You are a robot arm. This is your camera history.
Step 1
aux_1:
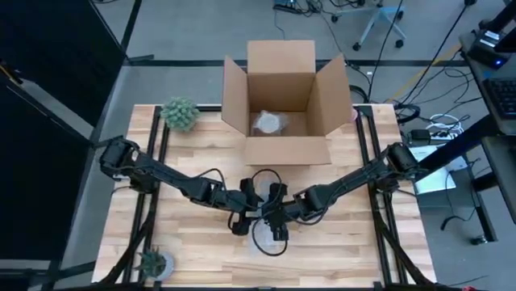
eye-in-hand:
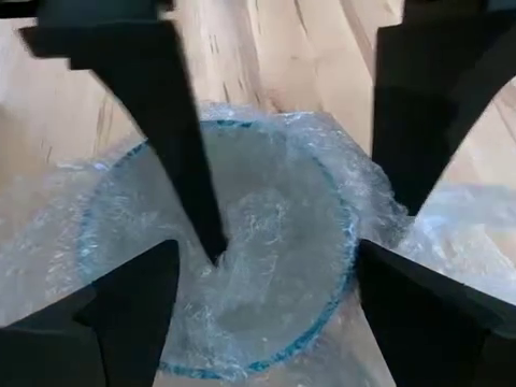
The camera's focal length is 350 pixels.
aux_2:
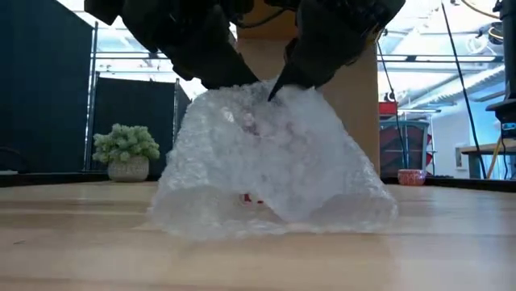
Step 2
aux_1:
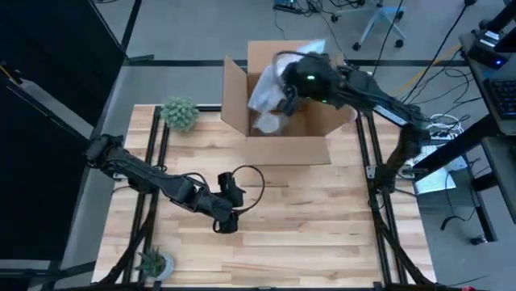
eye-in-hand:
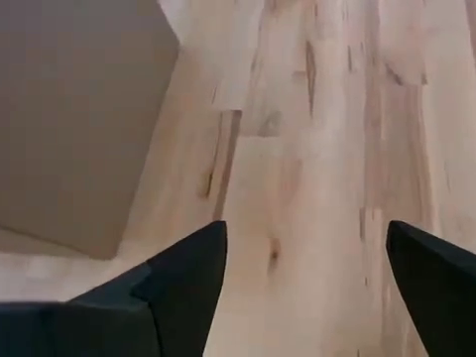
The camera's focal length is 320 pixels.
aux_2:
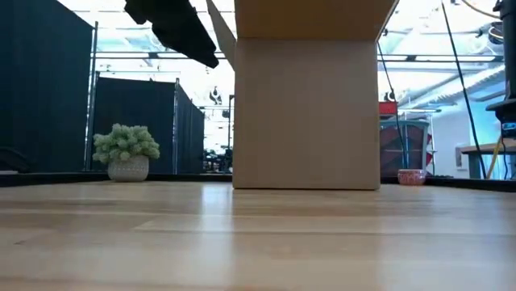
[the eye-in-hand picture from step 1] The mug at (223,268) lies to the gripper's left.
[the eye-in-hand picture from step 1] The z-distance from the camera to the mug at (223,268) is 5 inches.
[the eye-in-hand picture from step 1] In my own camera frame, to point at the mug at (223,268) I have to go down.
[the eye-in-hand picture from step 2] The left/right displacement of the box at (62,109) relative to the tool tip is 6 inches to the left.
